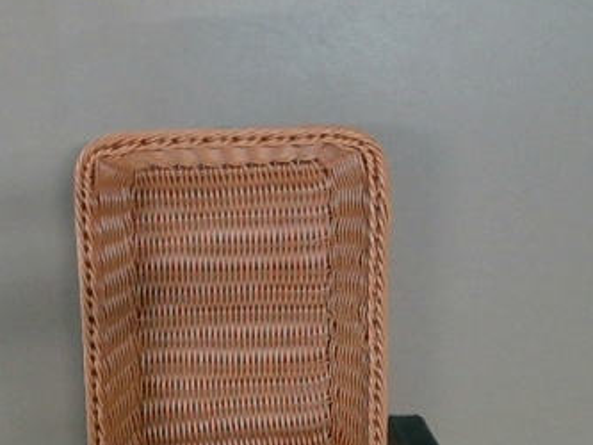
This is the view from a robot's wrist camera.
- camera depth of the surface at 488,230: 0.621 m
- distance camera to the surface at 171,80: 0.574 m
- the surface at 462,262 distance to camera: 0.625 m
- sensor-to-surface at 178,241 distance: 0.599 m
